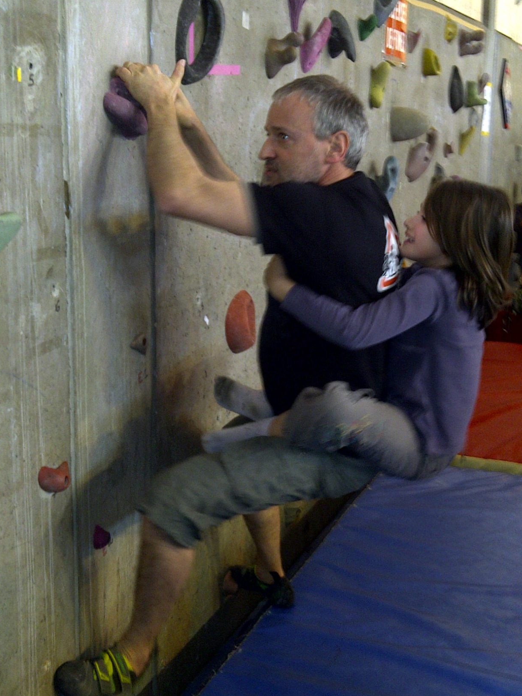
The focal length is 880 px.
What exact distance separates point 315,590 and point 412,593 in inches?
9.7

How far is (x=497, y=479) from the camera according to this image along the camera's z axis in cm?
301

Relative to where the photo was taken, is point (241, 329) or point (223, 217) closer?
point (223, 217)

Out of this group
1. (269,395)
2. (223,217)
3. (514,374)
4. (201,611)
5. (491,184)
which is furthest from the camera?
(491,184)

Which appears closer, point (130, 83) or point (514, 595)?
point (130, 83)

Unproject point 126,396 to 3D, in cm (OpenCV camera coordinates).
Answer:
(-30, 11, 195)

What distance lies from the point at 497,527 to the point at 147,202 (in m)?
1.45

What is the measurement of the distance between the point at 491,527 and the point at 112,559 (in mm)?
1236

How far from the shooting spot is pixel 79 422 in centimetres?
176

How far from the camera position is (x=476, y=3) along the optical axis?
5.24 m

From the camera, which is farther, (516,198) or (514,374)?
(516,198)

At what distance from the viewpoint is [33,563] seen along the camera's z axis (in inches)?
64.5

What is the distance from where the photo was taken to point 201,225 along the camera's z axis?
2.24 metres

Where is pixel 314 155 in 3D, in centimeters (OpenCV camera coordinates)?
(11, -41, 189)

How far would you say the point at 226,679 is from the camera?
1.91 metres

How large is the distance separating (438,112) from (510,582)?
284 centimetres

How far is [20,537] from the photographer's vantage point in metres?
1.59

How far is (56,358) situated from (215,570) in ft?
3.44

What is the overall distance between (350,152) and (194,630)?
1315 millimetres

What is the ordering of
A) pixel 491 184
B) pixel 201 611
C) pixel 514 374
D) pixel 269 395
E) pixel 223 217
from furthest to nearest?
pixel 491 184
pixel 514 374
pixel 201 611
pixel 269 395
pixel 223 217

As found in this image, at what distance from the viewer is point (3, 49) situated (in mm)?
1424

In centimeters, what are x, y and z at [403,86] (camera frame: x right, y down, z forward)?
(62, -115, 388)

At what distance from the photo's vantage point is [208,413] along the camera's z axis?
2371 millimetres
